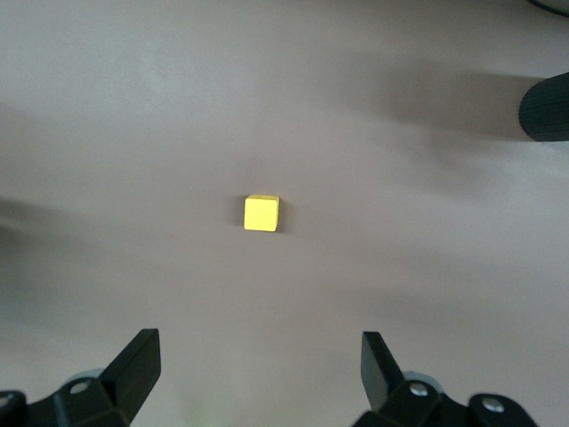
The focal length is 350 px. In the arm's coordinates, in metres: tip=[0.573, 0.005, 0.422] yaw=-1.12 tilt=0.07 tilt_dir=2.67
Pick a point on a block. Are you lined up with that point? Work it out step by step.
Block: pixel (261, 208)
Spot straight below the gripper: (292, 210)
Error right in the picture: about -0.045 m
Error up in the picture: about 0.011 m
Picture right, in the arm's axes = (cos(yaw), sin(yaw)) = (cos(-1.12), sin(-1.12)) = (0.436, -0.900)
Picture up, in the arm's axes = (-sin(yaw), cos(yaw)) = (0.900, 0.436)
Move = error right * picture right + error up * picture up = -0.045 * (0.436, -0.900) + 0.011 * (0.900, 0.436) = (-0.010, 0.045) m
Goal = tip + move = (0.573, 0.005) + (-0.010, 0.045) = (0.563, 0.050) m
Length of the move = sqrt((-0.010)^2 + 0.045^2) = 0.046 m
Lined up (within 0.02 m)? 0.046 >= 0.02, so no
